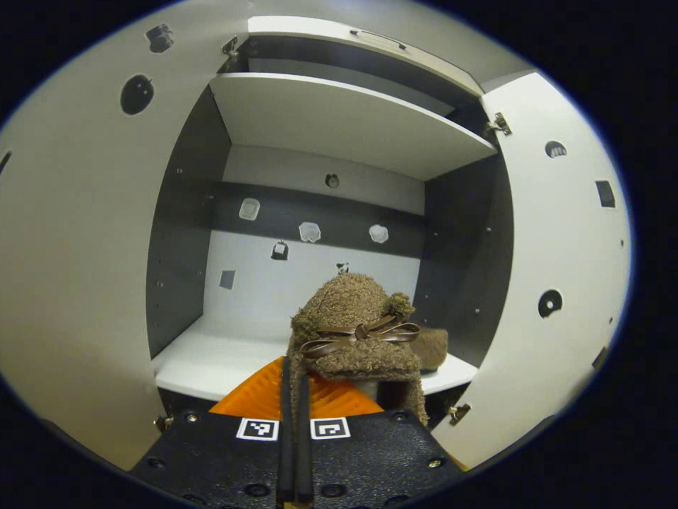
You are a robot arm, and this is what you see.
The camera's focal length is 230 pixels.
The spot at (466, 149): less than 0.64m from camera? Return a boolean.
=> true
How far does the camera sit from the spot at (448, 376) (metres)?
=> 0.27
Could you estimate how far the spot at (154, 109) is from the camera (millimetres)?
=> 95
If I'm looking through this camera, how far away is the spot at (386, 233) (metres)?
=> 0.51
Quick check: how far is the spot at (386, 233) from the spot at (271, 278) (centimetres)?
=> 28
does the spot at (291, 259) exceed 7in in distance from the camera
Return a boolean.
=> true
